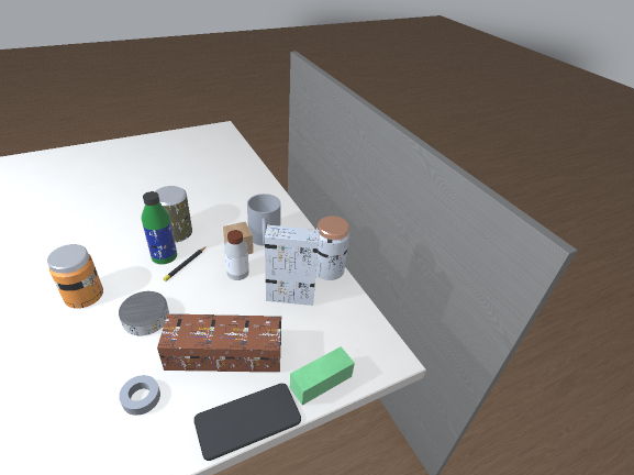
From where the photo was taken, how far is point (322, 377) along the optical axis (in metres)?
0.680

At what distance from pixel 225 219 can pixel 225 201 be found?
0.075 meters

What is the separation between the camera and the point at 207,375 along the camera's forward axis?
714mm

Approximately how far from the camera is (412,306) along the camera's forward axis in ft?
3.796

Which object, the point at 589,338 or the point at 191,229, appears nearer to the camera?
the point at 191,229

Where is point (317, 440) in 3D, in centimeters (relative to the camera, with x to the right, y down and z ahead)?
(0.0, 65.2, 136.3)

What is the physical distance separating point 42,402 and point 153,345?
7.16 inches

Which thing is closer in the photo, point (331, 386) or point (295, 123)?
point (331, 386)

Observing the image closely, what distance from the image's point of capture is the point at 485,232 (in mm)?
858

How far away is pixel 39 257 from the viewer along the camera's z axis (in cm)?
90.2

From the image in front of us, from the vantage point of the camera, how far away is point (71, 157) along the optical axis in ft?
4.006

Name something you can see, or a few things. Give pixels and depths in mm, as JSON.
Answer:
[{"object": "bottle", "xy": [158, 230], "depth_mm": 854}, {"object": "mug", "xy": [263, 218], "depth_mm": 928}, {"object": "box", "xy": [290, 264], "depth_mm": 781}]

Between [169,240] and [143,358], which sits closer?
[143,358]

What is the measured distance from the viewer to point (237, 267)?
0.866m

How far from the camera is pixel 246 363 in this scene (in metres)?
0.708

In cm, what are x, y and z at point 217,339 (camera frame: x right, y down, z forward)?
(-16.4, 16.7, 69.4)

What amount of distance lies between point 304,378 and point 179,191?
0.500m

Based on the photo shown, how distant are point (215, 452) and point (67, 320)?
39.3cm
